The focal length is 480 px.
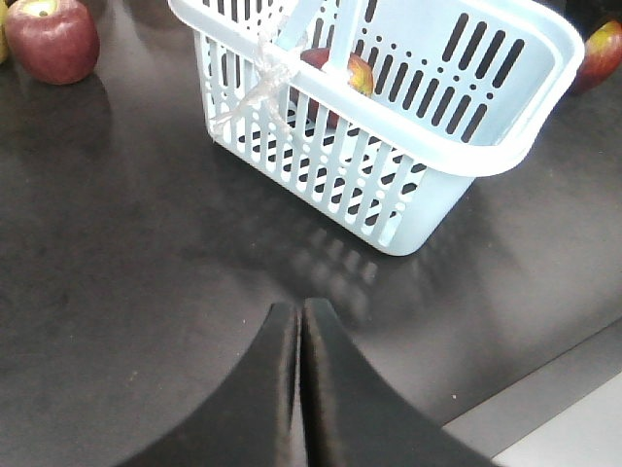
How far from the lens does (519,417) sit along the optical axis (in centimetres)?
32.9

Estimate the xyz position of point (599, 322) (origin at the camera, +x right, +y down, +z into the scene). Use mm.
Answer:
(240, 86, 385)

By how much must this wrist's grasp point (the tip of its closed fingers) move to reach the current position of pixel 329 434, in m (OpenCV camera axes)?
(0.004, 0.000, -0.055)

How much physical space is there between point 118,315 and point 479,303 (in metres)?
0.274

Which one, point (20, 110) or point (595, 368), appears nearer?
point (595, 368)

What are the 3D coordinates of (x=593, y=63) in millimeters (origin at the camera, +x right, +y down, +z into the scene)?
(321, -163, 525)

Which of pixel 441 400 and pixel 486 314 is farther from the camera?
pixel 486 314

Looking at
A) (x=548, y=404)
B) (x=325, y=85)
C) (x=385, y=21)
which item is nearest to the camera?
(x=325, y=85)

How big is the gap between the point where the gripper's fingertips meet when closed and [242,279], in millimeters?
253

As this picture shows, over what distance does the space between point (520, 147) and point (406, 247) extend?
0.129m

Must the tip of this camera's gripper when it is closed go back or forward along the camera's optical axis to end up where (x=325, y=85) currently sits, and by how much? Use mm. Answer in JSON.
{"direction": "forward", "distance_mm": 165}

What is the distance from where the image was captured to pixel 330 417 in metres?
0.070

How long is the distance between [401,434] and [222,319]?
29.4 centimetres

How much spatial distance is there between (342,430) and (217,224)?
34.0cm

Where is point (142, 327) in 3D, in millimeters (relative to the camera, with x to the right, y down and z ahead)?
(-108, 79, 336)

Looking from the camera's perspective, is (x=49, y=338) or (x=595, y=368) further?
(x=595, y=368)

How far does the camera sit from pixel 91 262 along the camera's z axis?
0.362 meters

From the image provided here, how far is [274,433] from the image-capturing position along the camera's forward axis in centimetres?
6.5

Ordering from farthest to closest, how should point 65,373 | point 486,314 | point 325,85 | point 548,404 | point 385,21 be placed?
point 385,21 > point 486,314 > point 548,404 > point 65,373 > point 325,85

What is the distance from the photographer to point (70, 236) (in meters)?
0.373

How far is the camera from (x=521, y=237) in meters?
0.429

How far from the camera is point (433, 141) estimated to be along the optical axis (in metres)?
0.268

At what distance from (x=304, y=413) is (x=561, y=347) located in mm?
341

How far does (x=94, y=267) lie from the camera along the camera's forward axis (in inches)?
14.16

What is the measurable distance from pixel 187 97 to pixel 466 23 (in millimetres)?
269

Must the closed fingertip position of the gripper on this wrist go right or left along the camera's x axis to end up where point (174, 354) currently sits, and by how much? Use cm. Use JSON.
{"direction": "left", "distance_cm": 8.4}

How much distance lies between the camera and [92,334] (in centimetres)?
32.9
